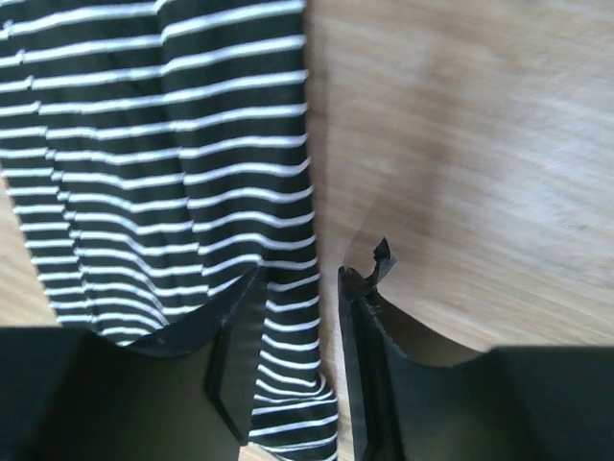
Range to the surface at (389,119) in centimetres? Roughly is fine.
About 12 centimetres
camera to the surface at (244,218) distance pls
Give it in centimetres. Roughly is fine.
About 15 centimetres
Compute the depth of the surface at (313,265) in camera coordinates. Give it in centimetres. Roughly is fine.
About 15 centimetres
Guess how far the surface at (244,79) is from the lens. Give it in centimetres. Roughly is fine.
About 12 centimetres
